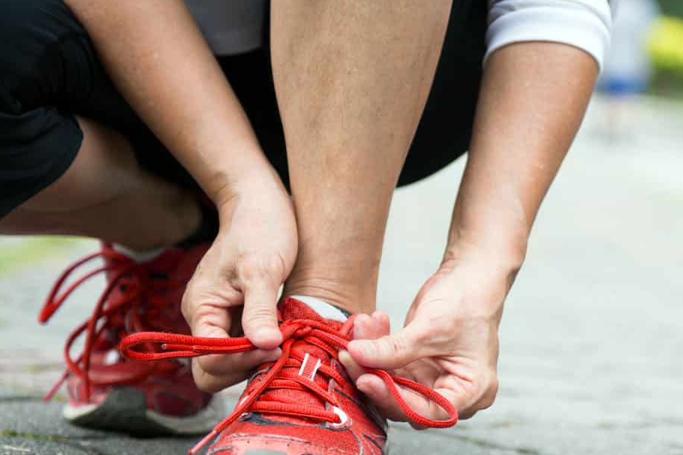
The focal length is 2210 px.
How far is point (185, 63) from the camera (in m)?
1.182
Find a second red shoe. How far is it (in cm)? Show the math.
Location: (105, 330)
Endpoints: (117, 248), (144, 434)
Span in the image = √((144 − 117)² + (434 − 248)²) = 188 px
True span ≈ 11.3 cm
Distance = focal length × true span / span in the image = 2210 × 11.3 / 188 = 132.8 cm
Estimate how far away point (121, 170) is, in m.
1.254
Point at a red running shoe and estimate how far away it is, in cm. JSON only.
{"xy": [296, 424], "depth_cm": 110.9}
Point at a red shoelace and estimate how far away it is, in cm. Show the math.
Location: (282, 374)
Endpoints: (121, 348), (452, 405)
Span in the image = √((452 − 121)² + (405 − 348)²) = 336 px
True span ≈ 17.2 cm
Distance = focal length × true span / span in the image = 2210 × 17.2 / 336 = 113.1 cm
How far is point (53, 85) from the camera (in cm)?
119.5
